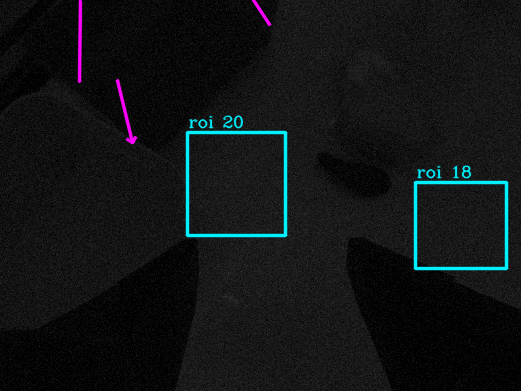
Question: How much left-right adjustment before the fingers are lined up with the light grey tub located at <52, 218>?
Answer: 16.3 cm left

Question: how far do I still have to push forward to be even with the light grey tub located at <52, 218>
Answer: 16.6 cm

